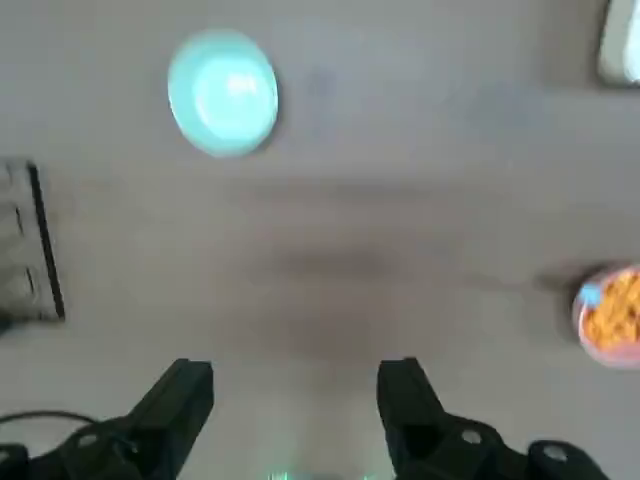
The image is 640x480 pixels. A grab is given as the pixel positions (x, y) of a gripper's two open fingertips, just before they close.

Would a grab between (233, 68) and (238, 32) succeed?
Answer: Yes

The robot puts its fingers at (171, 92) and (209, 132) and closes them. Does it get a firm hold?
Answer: No

